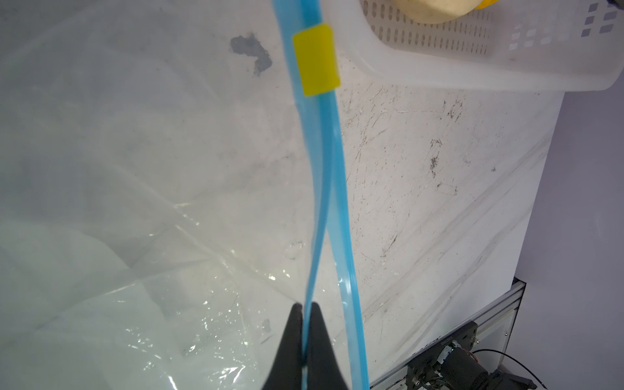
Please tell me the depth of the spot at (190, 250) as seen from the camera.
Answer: approx. 18.2 cm
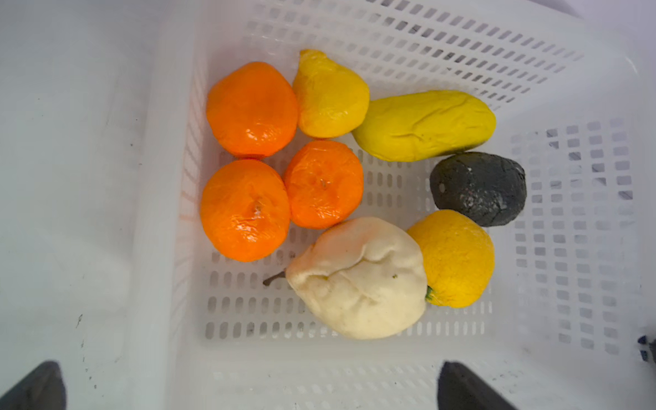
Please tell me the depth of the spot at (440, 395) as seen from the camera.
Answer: approx. 10.7 cm
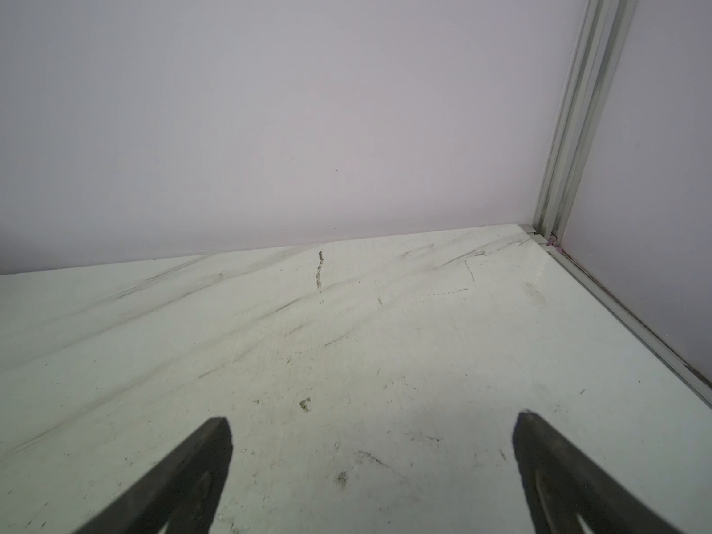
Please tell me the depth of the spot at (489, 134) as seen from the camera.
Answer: approx. 37.6 cm
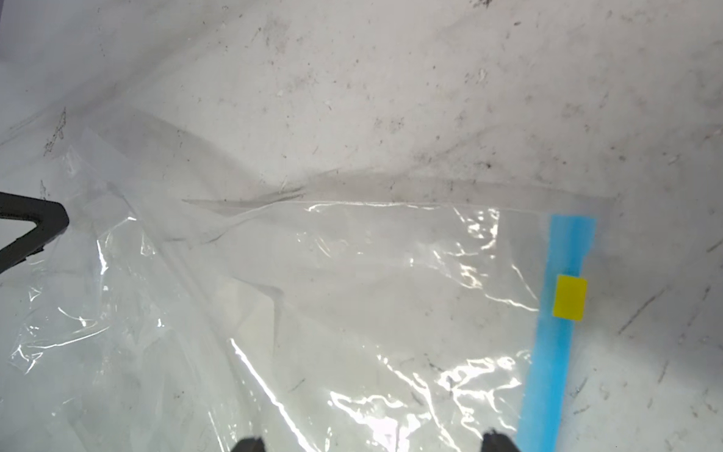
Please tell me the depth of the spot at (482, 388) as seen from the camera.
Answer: approx. 16.6 cm
